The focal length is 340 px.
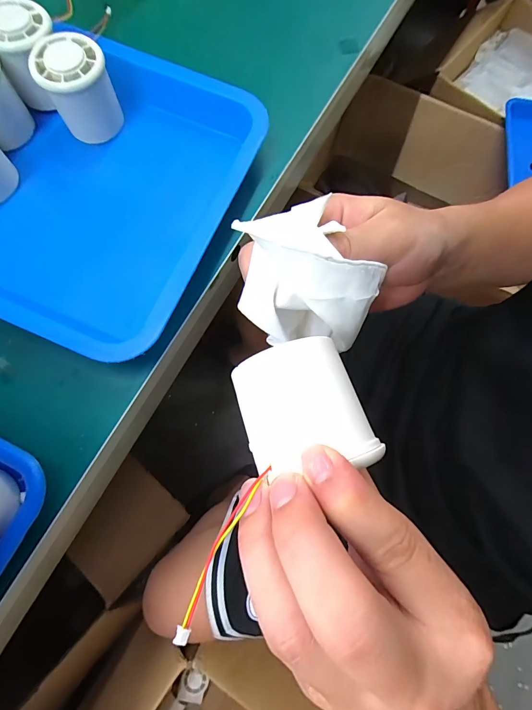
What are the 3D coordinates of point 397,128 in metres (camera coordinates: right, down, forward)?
(0.316, -0.543, 0.829)

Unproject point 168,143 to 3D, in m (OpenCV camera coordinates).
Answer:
(-0.096, -0.207, 0.339)

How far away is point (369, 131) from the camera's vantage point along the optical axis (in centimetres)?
82.3

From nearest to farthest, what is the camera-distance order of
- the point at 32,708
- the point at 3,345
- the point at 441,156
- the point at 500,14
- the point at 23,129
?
the point at 3,345, the point at 23,129, the point at 32,708, the point at 441,156, the point at 500,14

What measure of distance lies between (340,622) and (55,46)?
408 mm

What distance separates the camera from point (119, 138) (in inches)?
13.10

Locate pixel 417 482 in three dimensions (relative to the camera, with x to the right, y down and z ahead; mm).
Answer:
(153, 129, 349)

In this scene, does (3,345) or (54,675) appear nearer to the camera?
(3,345)

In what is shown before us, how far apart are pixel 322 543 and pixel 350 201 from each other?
6.69 inches

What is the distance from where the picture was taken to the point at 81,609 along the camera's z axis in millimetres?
723

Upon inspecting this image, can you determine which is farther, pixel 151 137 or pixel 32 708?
pixel 32 708

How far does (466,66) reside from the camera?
3.055 feet

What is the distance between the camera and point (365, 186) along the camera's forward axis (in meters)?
0.94

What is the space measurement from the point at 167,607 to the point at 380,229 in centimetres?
51.2

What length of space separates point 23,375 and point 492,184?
1051 mm

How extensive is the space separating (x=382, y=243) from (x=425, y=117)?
2.663 feet

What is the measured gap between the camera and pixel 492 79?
0.95 m

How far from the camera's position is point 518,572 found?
267 mm

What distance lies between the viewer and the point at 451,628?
0.362 ft

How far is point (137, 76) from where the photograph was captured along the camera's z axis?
12.34 inches

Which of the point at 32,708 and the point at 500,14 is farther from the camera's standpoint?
the point at 500,14

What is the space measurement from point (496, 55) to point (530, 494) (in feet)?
4.07

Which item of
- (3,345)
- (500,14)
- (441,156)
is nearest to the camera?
(3,345)
